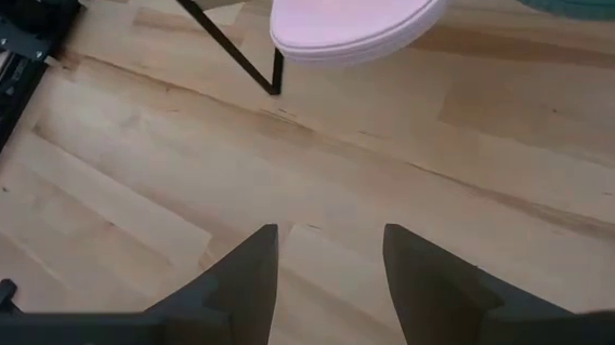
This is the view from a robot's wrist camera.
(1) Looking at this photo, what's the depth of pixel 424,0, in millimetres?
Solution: About 159 millimetres.
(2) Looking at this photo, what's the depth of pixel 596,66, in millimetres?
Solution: About 284 millimetres.
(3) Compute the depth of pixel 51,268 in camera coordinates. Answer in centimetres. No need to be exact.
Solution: About 43 centimetres.
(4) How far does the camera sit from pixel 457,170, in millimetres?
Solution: About 299 millimetres.
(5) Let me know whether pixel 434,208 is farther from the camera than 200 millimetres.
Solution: Yes.
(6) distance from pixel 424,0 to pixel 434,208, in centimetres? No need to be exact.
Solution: About 18 centimetres.
